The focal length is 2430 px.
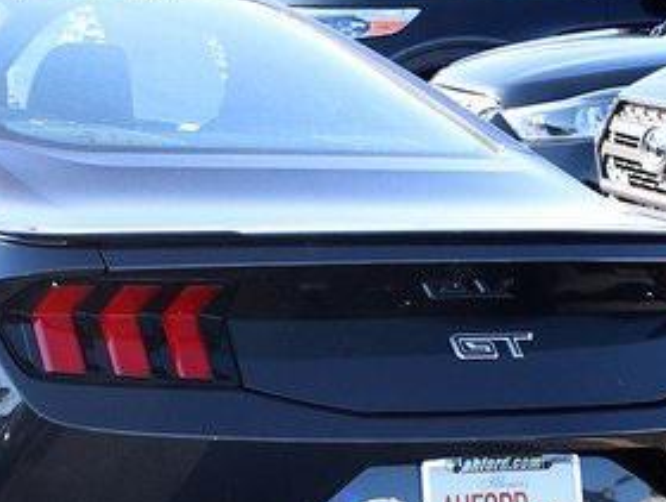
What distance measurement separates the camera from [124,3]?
4842 millimetres

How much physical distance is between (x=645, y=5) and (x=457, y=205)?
7913 mm

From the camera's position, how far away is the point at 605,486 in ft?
12.7

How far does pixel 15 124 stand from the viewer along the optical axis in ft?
13.6

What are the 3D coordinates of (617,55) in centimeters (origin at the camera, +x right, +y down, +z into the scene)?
(111, -76, 967)

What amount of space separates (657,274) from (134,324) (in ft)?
3.10

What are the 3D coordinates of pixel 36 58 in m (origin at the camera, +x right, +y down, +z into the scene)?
(-0.54, -0.35, 4.45)

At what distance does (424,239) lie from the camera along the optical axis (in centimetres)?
375

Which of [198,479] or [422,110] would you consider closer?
[198,479]

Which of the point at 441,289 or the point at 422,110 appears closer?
the point at 441,289

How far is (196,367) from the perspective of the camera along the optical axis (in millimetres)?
3586

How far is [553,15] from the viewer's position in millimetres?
11939

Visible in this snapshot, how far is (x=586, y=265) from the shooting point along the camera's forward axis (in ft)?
12.8

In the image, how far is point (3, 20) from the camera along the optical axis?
454 centimetres

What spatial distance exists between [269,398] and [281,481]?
125mm

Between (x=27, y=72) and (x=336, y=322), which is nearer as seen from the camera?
(x=336, y=322)

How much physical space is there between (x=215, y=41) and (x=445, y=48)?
7.15m

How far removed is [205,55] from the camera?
4747mm

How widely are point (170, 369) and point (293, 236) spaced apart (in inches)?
11.1

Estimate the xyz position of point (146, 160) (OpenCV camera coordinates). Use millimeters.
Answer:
(-315, -153, 4099)

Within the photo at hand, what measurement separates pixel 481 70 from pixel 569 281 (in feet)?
19.5
